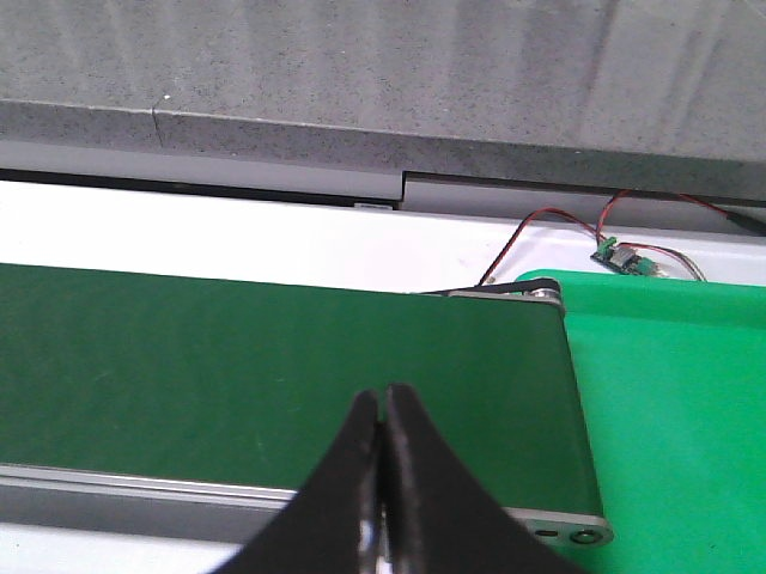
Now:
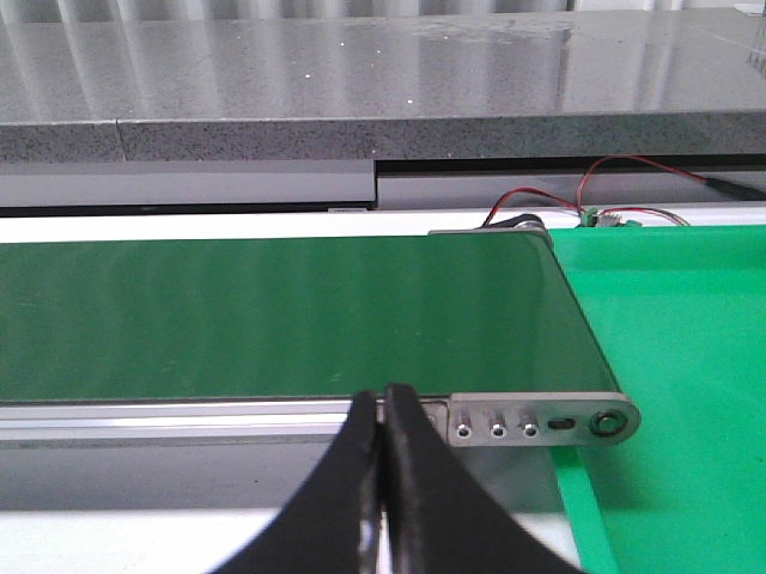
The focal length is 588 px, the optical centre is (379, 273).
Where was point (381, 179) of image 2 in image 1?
[409, 182]
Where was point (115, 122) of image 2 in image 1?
[152, 112]
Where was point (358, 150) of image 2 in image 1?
[389, 160]
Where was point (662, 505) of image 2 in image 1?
out of view
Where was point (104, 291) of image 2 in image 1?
[153, 340]
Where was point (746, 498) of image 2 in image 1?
out of view
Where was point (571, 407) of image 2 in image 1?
[555, 525]
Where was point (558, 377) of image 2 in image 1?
[549, 491]
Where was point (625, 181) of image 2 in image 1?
[648, 208]
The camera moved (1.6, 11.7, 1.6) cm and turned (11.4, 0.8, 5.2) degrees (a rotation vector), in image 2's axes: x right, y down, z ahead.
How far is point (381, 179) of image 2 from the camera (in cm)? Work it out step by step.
In image 1: (409, 182)
Lens distortion: small
With the camera's turn undone = (409, 182) rotated by (-11.4, -0.8, -5.2) degrees = (397, 298)
Shift in y = 298 - 179 = 119 px
Pixels from centre = 298 - 273 = 25 px
Depth = (focal length * move down - pixels from centre * move ahead) / shift = (588 * 11.7 - 25 * 1.6) / 119 = (6879.6 - 40) / 119 = 6839.6 / 119 = 57.5 cm
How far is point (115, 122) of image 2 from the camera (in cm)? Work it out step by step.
In image 1: (152, 112)
Lens distortion: small
With the camera's turn undone = (152, 112) rotated by (-11.4, -0.8, -5.2) degrees = (141, 253)
Shift in y = 253 - 122 = 131 px
Pixels from centre = 253 - 273 = -20 px
Depth = (focal length * move down - pixels from centre * move ahead) / shift = (588 * 11.7 - (-20) * 1.6) / 131 = (6879.6 - (-32)) / 131 = 6911.6 / 131 = 52.8 cm
